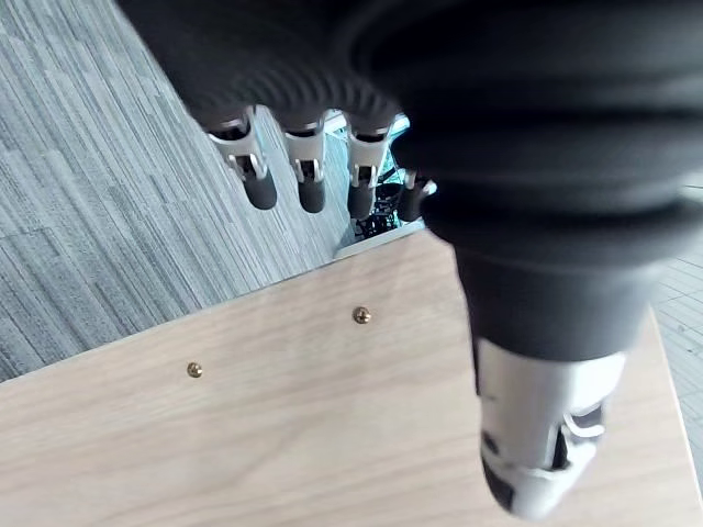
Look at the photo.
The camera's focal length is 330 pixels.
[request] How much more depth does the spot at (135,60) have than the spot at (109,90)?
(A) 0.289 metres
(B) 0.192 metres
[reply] (B) 0.192 metres
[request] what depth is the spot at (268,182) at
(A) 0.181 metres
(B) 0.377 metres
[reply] (A) 0.181 metres
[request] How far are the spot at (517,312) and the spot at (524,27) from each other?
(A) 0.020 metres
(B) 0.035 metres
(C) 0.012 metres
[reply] (B) 0.035 metres
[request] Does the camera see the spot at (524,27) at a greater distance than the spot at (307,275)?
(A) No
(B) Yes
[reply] (A) No
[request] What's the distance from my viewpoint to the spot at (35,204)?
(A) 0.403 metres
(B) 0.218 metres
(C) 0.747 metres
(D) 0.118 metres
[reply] (C) 0.747 metres
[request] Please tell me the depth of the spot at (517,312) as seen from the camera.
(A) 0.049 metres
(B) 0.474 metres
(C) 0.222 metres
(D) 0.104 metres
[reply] (A) 0.049 metres
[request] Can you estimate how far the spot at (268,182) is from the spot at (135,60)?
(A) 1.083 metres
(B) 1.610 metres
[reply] (B) 1.610 metres
